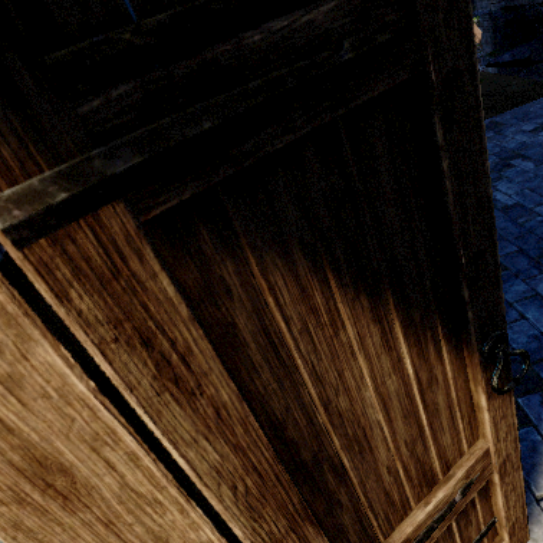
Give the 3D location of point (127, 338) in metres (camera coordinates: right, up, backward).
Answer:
(-0.19, -0.09, -0.63)

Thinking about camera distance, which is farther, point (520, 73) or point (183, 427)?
point (520, 73)

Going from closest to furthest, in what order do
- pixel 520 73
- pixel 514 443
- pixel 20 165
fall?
1. pixel 20 165
2. pixel 514 443
3. pixel 520 73

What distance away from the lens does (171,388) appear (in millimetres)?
677

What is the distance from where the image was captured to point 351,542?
1.03 m

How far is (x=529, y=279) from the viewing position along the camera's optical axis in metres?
2.97

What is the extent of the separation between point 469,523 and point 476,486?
0.67ft

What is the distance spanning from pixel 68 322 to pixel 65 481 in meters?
0.40

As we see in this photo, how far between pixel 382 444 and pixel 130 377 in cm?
65

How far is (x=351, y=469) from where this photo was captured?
3.21ft

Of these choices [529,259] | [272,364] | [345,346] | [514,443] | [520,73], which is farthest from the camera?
[520,73]

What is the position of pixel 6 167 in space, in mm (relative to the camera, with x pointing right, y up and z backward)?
(-272, 101, -541)

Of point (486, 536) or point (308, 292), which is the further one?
point (486, 536)

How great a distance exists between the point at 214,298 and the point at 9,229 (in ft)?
0.93

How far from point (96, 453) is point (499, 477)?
3.90 ft

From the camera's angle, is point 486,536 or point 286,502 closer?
point 286,502

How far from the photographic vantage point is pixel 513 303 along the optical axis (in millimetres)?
2822

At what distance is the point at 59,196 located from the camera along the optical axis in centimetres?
56

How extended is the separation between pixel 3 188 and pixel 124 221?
0.12 m

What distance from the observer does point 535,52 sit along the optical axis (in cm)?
1512

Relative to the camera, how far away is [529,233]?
3.46 m

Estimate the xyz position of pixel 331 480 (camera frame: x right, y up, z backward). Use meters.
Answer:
(0.13, -0.46, -0.95)

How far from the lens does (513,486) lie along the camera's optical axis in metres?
1.38
